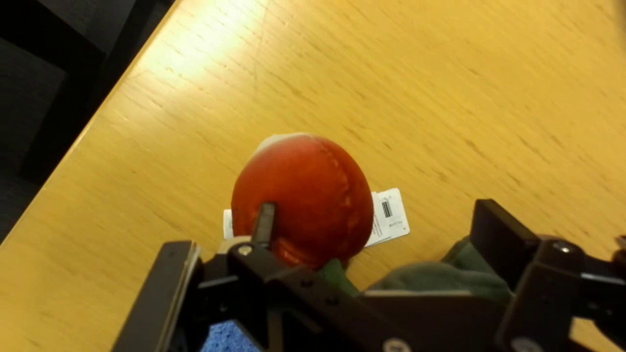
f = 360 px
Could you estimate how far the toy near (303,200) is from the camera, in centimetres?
The camera is 16 cm from the toy near (303,200).
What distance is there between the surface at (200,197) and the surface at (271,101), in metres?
Close to 0.08 m.
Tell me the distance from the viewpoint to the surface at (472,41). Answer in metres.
The depth is 0.25 m.
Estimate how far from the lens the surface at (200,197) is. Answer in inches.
It's 9 in away.
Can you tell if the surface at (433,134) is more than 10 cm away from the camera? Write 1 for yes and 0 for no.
1
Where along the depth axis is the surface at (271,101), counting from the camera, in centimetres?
Its depth is about 23 cm.
